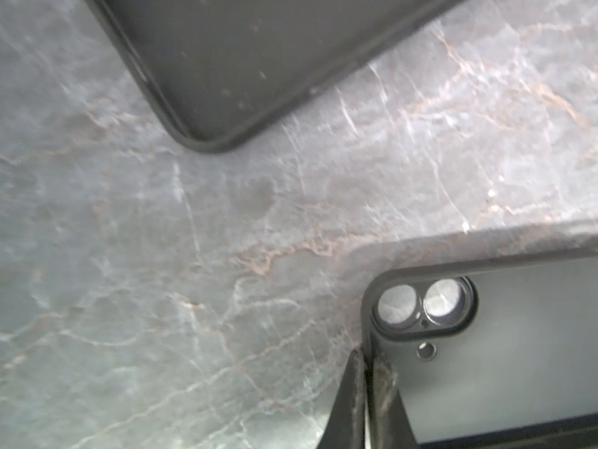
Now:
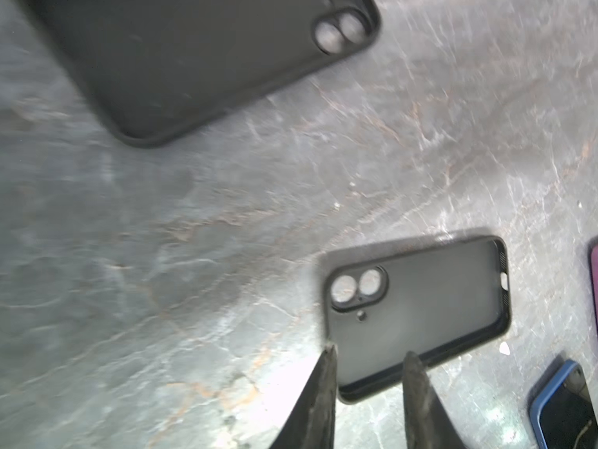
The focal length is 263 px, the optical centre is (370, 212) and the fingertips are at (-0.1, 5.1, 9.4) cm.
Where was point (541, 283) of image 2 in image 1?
out of view
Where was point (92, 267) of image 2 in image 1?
[165, 304]
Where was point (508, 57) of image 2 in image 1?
out of view
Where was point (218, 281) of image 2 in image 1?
[302, 330]
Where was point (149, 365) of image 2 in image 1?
[226, 426]
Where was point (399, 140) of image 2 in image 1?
[574, 116]
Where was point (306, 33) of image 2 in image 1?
out of view
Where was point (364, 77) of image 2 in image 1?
[519, 13]
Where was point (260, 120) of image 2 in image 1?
[358, 102]
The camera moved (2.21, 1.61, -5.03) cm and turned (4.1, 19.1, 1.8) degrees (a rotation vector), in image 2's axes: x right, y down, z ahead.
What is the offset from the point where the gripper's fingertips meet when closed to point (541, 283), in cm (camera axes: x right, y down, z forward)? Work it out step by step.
Match in image 1: out of view, so can't triangulate
Depth by eye ≈ 24.1 cm
Right of the camera ≈ 15.7 cm
Down from the camera ≈ 6.1 cm
Offset = (right, down, depth) - fingertips = (15.7, 6.1, 24.1) - (-0.1, 5.1, 9.4) = (15.8, 1.0, 14.7) cm
If I closed now, would that point be between the fingertips? no
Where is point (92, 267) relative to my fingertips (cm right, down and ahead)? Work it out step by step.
Match in image 1: (165, 304)
Lens distortion: small
Corrected for the turn = (165, 304) rotated by (-4.1, -19.1, -1.8) degrees = (-45, 386)
Parallax in x = -45 - 92 = -137 px
Pixels from centre = -45 - 370 = -415 px
Depth = (focal length × move right - pixels from centre × move ahead) / parallax = (263 × 2.21 - (-415) × (-5.03)) / (-137) = (581.23 - 2087.45) / (-137) = -1506.22 / (-137) = 11.0 cm
Right of the camera = (x - centre x) × depth / focal length = (92 - 370) × 11.0 / 263 = -11.6 cm
Down from the camera = (y - centre y) × depth / focal length = (267 - 212) × 11.0 / 263 = 2.3 cm
Offset = (right, down, depth) - fingertips = (-11.6, 2.3, 11.0) - (-0.1, 5.1, 9.4) = (-11.5, -2.8, 1.6) cm
If I closed now, would that point be between the fingertips? no
